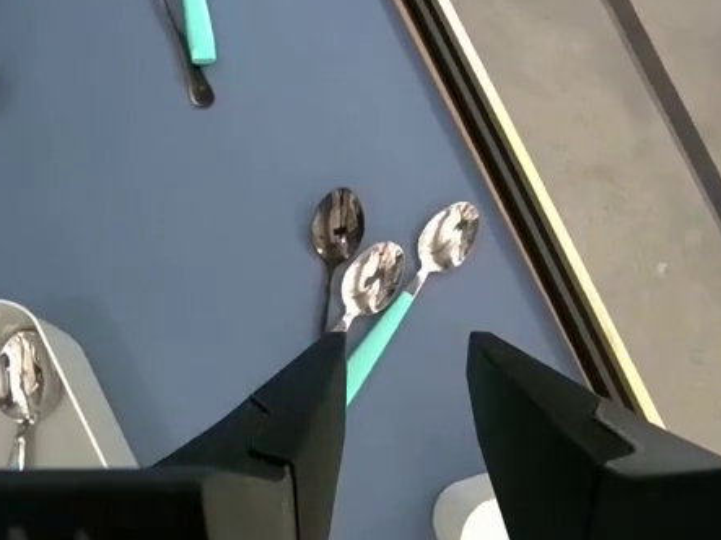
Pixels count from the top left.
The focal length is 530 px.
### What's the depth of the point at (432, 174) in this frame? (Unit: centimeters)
I'd estimate 42.4 centimeters.

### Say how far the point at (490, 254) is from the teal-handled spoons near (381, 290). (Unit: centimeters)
Just about 9.7 centimeters.

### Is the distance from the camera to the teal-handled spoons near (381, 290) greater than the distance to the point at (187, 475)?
yes

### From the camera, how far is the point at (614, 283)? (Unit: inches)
It's about 52.1 inches away.

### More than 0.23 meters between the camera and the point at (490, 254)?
yes

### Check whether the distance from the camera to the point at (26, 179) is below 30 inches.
yes

